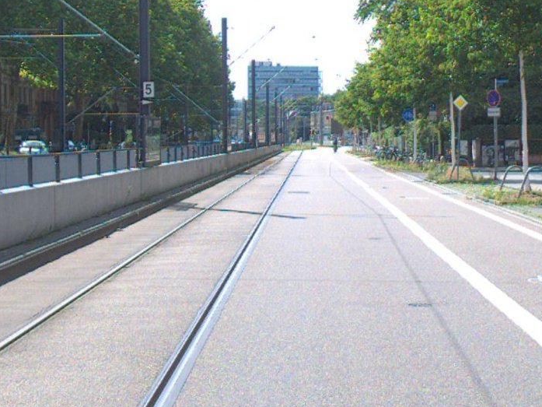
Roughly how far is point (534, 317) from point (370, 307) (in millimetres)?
1582

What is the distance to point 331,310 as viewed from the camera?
11.7 m

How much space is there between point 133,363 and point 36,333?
1.88 m

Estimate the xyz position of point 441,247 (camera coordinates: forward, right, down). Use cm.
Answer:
(1864, 253, 62)

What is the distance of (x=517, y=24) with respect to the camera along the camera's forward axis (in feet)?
106

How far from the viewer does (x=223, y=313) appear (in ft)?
37.1

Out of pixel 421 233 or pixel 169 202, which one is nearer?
pixel 421 233

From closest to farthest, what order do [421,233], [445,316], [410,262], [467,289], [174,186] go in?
1. [445,316]
2. [467,289]
3. [410,262]
4. [421,233]
5. [174,186]

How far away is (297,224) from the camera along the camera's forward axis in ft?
77.4

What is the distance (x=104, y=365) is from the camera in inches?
347

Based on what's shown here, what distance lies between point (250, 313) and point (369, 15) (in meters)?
66.3

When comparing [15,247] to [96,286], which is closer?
[96,286]

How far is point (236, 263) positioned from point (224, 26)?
4619cm

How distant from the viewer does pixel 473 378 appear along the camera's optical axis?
8297mm

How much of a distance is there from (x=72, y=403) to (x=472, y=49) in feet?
83.0

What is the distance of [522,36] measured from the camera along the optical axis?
103ft

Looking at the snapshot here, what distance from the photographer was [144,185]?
29781 mm

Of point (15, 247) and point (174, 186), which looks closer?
point (15, 247)

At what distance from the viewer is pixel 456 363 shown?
8882mm

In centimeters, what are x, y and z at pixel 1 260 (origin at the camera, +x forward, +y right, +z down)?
(1520, -321, 64)

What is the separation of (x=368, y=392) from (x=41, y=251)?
9.27 metres

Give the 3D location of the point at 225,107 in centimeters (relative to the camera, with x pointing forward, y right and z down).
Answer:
(6143, -221, -449)

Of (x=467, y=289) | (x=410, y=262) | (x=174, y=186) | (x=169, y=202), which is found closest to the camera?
(x=467, y=289)
